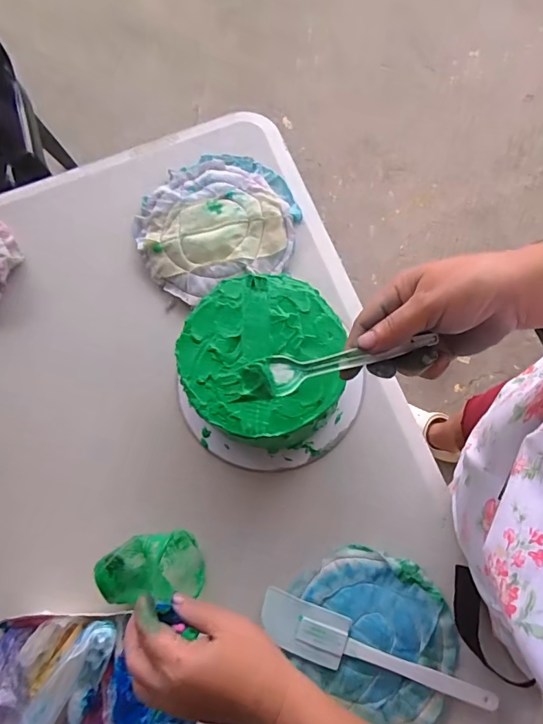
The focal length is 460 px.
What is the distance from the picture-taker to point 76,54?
5.245ft

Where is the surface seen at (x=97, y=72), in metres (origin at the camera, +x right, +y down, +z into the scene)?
(-0.517, -0.880, 1.610)

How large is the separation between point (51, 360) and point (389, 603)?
44.0cm

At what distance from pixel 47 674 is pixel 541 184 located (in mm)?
1575

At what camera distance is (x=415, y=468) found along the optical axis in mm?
447

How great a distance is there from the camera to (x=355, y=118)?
4.863 ft

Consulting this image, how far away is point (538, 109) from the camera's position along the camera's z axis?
1.392 m

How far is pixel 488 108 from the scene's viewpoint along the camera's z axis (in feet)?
4.624

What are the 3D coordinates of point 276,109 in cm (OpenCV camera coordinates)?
(4.0, -79.9, 158.7)

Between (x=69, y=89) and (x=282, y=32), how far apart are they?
0.697 m

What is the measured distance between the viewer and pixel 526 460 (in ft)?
0.846

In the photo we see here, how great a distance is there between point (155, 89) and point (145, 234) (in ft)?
4.308

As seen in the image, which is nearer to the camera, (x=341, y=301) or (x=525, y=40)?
(x=341, y=301)

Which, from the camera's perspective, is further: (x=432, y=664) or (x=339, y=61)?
(x=339, y=61)

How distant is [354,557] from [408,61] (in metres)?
1.595

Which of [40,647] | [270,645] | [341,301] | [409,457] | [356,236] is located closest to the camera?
[270,645]

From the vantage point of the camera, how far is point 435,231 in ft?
4.320

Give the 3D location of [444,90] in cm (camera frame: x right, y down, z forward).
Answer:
(55.4, -82.2, 145.7)

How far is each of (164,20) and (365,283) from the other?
3.528 ft

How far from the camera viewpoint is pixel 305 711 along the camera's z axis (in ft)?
0.879

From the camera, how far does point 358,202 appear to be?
1.353m

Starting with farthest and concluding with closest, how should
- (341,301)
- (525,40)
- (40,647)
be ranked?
(525,40) → (341,301) → (40,647)

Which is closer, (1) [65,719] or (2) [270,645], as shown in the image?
(2) [270,645]
